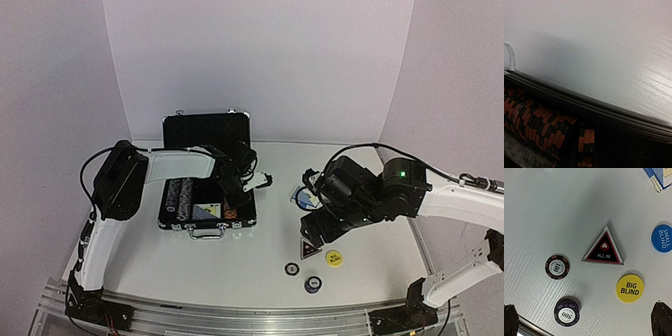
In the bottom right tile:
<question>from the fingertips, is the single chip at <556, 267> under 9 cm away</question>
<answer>nope</answer>
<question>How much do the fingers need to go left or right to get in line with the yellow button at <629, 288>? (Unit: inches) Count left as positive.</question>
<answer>-3.1</answer>
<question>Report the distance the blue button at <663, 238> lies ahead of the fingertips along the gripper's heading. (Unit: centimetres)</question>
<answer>19.2</answer>
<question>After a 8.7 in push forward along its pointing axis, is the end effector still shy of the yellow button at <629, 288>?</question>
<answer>nope</answer>
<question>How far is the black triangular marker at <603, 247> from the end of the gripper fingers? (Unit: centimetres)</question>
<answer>19.3</answer>
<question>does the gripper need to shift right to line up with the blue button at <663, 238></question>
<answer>yep</answer>
